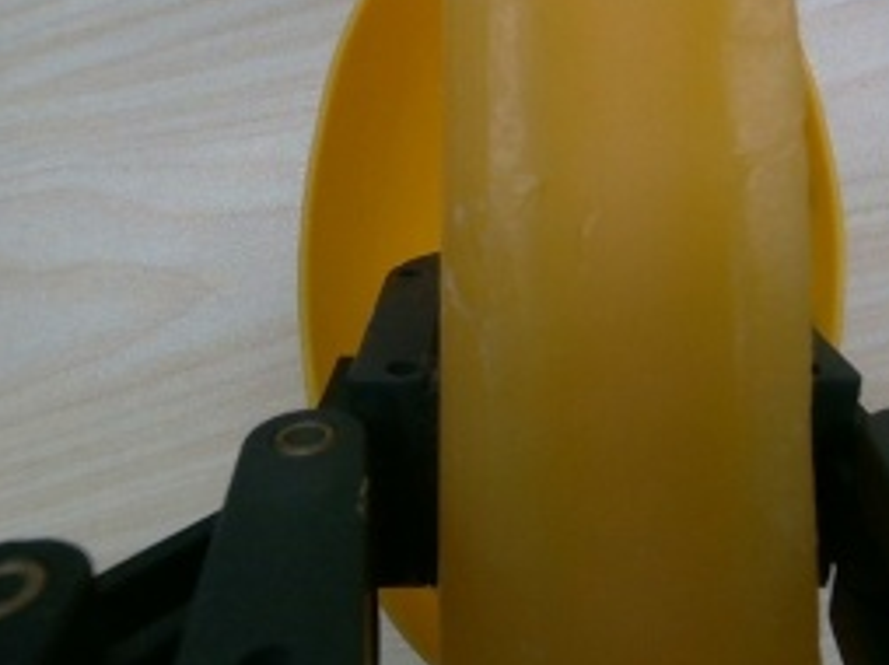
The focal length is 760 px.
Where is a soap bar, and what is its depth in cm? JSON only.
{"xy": [628, 519], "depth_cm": 6.4}
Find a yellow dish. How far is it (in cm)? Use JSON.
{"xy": [369, 215], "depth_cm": 11.2}
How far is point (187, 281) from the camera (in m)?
0.163
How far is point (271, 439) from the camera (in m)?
0.073
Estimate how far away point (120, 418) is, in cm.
16.0
